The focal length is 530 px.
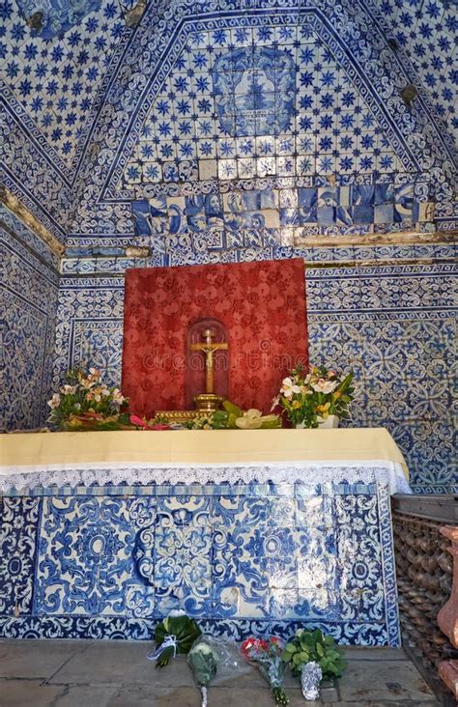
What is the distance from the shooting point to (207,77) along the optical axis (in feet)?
16.8

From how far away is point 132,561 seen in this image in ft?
10.7

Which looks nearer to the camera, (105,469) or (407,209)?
(105,469)

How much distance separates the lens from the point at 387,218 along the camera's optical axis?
5.62 m

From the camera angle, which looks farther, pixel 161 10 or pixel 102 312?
pixel 102 312

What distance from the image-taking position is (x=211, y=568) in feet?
10.6

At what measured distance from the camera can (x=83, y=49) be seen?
4.66m

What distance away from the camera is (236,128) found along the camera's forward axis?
212 inches

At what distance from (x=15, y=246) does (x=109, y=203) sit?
1348 mm

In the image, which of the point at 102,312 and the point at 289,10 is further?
the point at 102,312

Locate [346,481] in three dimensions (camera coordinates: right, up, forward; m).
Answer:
(0.73, -0.80, 3.27)

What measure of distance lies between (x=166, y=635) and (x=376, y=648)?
120cm

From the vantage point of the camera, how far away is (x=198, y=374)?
215 inches

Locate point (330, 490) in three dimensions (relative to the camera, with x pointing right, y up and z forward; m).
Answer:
(0.64, -0.86, 3.29)

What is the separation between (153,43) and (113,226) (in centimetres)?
183

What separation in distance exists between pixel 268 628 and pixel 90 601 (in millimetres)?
1095

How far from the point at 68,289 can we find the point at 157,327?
1.07 metres

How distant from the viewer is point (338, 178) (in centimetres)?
555

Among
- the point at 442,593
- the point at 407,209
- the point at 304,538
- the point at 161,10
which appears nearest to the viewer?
the point at 442,593

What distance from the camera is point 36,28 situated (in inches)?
166

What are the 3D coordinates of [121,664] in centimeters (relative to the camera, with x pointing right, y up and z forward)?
(-56, -163, 274)

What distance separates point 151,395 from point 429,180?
3667 mm

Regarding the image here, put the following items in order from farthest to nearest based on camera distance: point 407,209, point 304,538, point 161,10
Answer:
1. point 407,209
2. point 161,10
3. point 304,538
